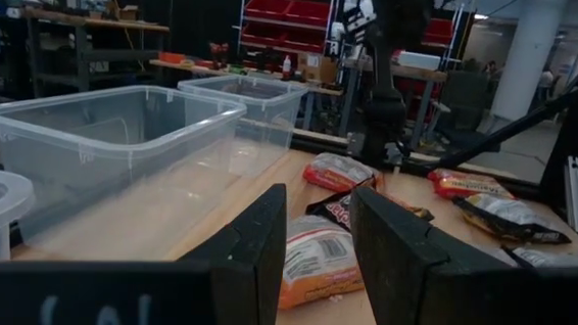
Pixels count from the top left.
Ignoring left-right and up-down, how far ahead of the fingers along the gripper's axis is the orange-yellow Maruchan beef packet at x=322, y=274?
6.5 inches.

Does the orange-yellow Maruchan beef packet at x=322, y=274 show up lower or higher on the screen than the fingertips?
Lower.

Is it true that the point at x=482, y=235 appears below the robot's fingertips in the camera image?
Yes.

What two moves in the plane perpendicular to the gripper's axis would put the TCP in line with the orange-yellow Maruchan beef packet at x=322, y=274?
Right 0.7 inches and down 7.0 inches.

